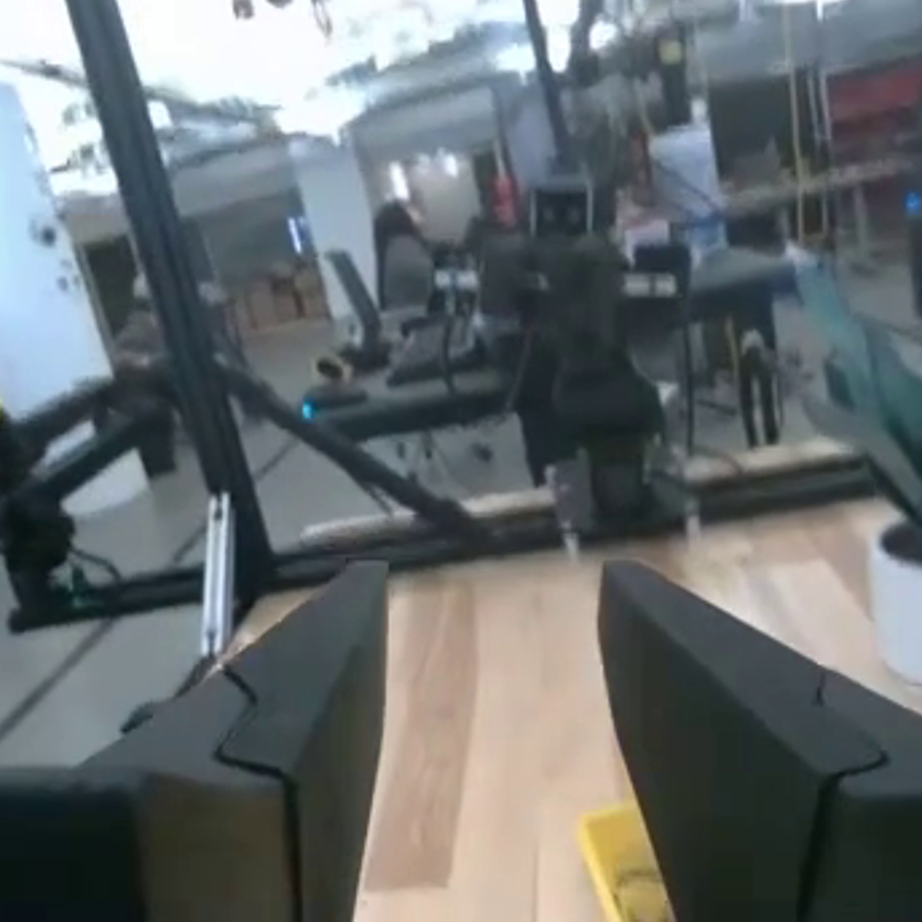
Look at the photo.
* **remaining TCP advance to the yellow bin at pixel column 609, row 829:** 19.3 cm
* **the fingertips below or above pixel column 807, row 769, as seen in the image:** above
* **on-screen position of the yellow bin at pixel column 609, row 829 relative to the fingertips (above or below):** below
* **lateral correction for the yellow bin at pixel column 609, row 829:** right
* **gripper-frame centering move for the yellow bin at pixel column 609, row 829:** right 7.2 cm and down 22.7 cm
